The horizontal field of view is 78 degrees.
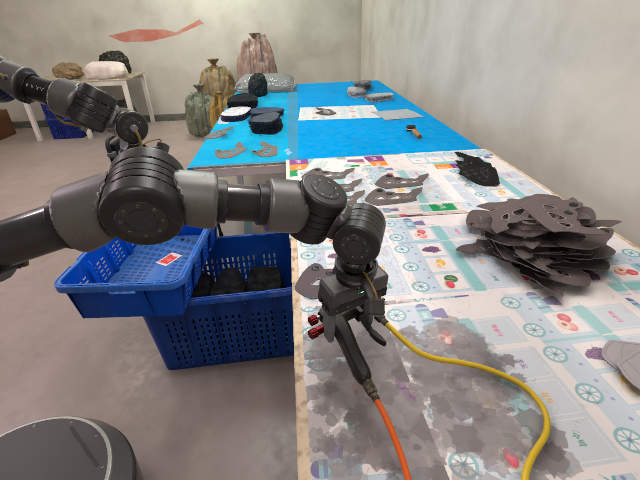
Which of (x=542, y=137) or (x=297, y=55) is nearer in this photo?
(x=542, y=137)

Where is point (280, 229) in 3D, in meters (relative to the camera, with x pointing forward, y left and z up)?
(0.557, 0.056, 0.015)

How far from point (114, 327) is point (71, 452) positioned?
912 mm

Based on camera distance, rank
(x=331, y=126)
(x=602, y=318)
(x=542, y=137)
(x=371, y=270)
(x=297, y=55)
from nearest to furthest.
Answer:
(x=371, y=270) < (x=602, y=318) < (x=542, y=137) < (x=331, y=126) < (x=297, y=55)

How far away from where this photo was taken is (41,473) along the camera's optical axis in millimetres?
1077

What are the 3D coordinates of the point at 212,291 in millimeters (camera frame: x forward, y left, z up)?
(1781, 488, -234)

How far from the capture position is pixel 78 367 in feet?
5.719

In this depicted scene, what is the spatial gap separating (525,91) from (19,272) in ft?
9.925

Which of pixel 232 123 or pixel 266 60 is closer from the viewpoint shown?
pixel 232 123

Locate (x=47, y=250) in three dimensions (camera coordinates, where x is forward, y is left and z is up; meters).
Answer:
(0.516, 0.358, -0.014)

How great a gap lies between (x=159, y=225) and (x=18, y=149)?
18.908ft

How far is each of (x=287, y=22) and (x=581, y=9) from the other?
4.835 m

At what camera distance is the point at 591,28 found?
1419 mm

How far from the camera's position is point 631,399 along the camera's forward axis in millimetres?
653

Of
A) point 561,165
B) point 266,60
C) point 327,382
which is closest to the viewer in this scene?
point 327,382

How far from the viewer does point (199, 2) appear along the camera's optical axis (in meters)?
5.321

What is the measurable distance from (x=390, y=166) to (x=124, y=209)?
1.354 metres

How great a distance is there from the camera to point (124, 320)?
6.592 ft

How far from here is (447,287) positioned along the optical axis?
3.063 feet

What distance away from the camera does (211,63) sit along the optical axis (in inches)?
211.11

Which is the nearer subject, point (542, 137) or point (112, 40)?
point (542, 137)

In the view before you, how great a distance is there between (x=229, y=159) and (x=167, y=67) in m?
4.681

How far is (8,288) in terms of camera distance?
7.510 ft
